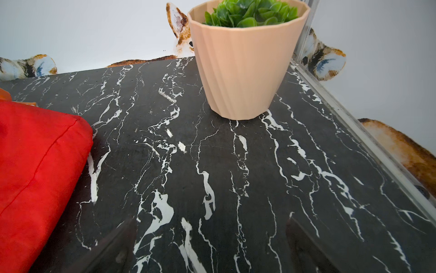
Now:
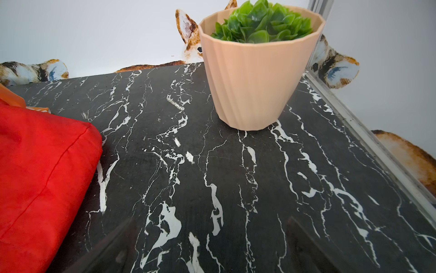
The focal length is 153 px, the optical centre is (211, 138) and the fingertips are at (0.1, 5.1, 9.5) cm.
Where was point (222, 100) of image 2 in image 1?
[212, 89]
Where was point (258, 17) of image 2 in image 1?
[246, 5]
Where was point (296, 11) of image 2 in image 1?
[283, 1]
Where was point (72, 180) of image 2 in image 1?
[62, 171]
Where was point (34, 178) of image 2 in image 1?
[21, 170]
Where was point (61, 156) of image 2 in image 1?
[49, 147]
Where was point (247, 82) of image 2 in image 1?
[236, 69]
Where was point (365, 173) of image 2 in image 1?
[351, 156]
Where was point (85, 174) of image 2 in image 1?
[75, 165]
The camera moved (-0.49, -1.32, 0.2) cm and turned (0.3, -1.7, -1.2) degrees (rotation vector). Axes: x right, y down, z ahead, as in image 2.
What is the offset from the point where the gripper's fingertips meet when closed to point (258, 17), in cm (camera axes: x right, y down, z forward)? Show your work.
In image 1: (246, 5)
Lens distortion: small, but non-square pixels can throw off triangulation
Depth by eye ≈ 17.5 cm
Right of the camera ≈ 5.3 cm
Down from the camera ≈ -12.9 cm
Offset = (right, down, depth) − fingertips = (5.3, -12.9, 17.5) − (0.1, 5.1, 9.5) = (5.2, -18.0, 8.0) cm
Would closing now pinch that exact spot? no
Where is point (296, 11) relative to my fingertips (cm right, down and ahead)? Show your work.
In image 1: (283, 1)
Lens distortion: small
With the camera's turn undone = (283, 1) rotated by (-0.3, 1.7, 1.2) degrees = (291, 2)
Shift in y = 2 − 11 = -9 px, too small to triangulate
Depth by eye ≈ 19.4 cm
Right of the camera ≈ 10.9 cm
Down from the camera ≈ -15.0 cm
Offset = (right, down, depth) − fingertips = (10.9, -15.0, 19.4) − (0.1, 5.1, 9.5) = (10.8, -20.1, 9.9) cm
Would closing now pinch that exact spot? no
